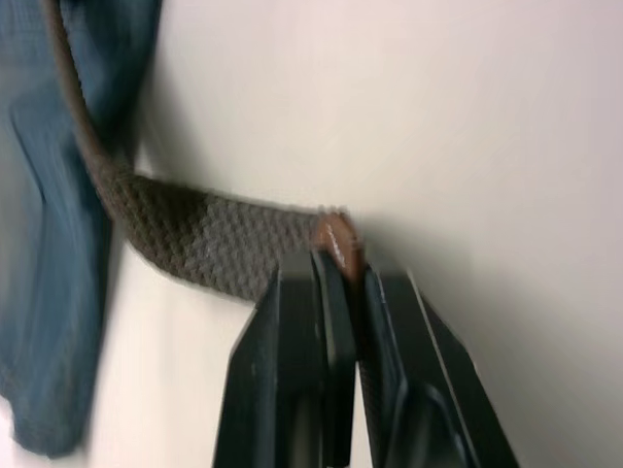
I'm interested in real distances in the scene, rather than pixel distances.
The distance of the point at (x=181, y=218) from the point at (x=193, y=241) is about 0.3 in.
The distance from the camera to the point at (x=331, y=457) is 2.6 in.
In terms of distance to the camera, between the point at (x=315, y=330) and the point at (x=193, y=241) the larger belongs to the point at (x=193, y=241).
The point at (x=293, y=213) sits 4.6 in from the camera.
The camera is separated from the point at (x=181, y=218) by 5.1 in.
